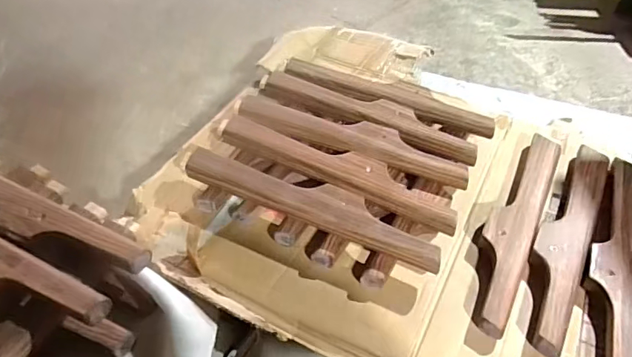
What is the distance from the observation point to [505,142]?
1.244 metres

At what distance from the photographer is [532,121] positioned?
52.31 inches

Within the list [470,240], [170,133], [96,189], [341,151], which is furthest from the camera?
[170,133]

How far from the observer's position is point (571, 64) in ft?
6.352

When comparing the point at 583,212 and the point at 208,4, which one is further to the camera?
the point at 208,4

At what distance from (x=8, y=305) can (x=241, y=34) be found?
4.922ft

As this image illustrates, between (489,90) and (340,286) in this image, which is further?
(489,90)

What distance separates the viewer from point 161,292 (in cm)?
82.8

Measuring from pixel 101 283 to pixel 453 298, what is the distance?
629 millimetres

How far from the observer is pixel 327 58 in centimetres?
155.2

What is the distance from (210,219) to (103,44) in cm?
123.6

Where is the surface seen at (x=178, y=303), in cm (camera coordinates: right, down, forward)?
(-23.5, 21.2, 82.6)

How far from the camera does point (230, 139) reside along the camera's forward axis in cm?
109.9

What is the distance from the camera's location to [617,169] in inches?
44.44

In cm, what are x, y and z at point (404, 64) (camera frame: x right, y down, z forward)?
(27.3, -35.3, 150.1)

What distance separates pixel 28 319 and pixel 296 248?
47.5cm

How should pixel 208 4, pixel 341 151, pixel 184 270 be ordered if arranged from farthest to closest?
pixel 208 4
pixel 341 151
pixel 184 270

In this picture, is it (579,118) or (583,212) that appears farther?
(579,118)

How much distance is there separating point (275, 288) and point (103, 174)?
2.421 ft

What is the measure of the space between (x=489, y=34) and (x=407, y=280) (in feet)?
5.047

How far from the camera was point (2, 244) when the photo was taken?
0.843m

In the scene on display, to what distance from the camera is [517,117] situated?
4.386ft

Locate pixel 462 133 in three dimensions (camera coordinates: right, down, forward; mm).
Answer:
(363, -112, 1194)
